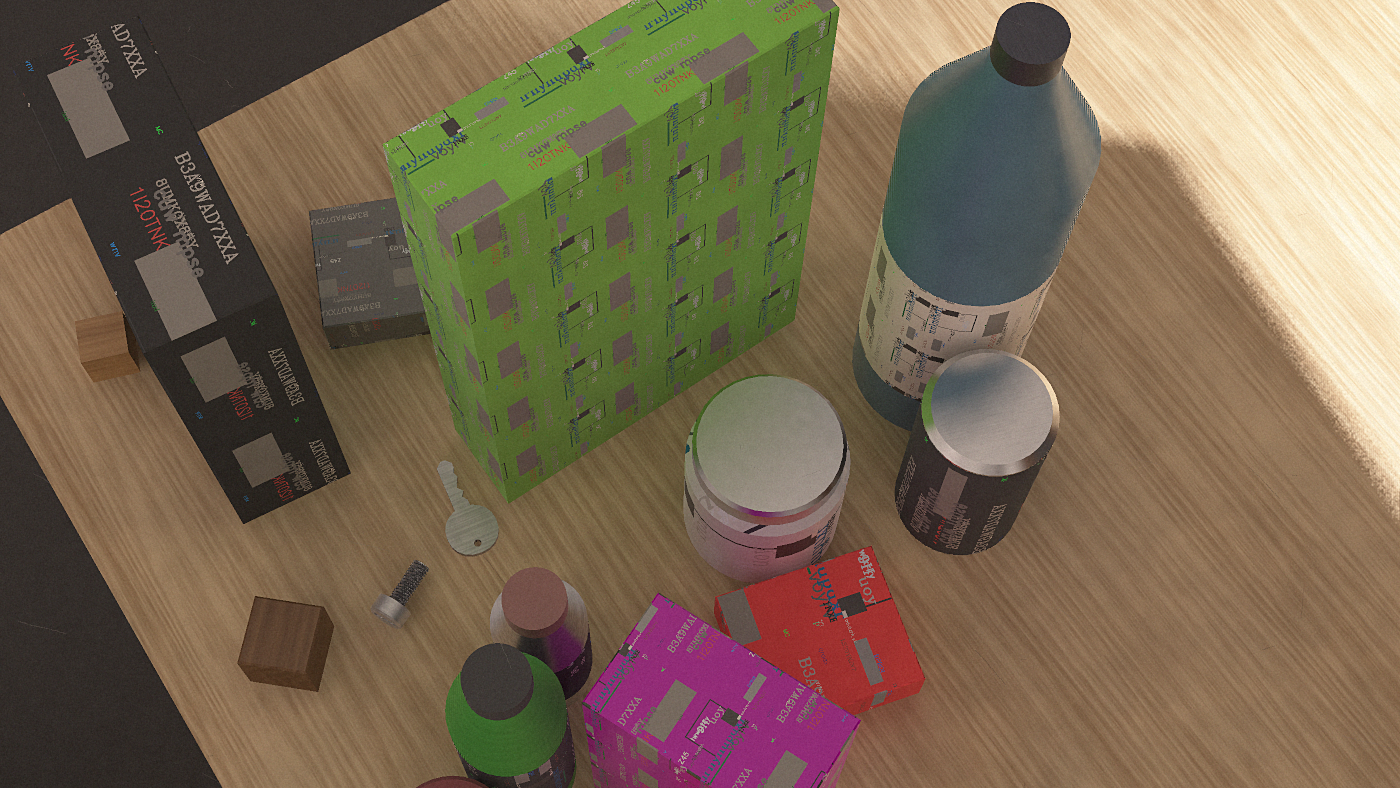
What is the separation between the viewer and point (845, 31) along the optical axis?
3.693 ft

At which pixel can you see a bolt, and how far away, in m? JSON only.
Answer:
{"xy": [400, 596], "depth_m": 0.963}

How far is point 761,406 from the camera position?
0.917 m

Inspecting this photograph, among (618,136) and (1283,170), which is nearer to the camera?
(618,136)

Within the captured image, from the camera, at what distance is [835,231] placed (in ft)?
3.510

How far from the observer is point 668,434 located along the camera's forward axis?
1.017 meters

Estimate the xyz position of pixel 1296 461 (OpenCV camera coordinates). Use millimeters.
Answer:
(323, 36, 1017)

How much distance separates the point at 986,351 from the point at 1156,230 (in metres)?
0.220

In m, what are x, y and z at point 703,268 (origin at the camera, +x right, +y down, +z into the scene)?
(0.002, -0.061, 0.908)

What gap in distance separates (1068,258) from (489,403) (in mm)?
368

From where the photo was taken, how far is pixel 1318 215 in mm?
1080

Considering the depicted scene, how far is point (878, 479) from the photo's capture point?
100.9 centimetres

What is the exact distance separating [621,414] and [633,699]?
239 mm

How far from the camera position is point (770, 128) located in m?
0.830

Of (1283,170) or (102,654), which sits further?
(102,654)

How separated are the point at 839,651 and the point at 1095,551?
15.6cm

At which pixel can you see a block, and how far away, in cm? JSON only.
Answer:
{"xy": [107, 346], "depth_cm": 100.4}

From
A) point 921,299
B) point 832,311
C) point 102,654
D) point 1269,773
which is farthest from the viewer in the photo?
point 102,654

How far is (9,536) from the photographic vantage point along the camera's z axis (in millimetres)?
1677
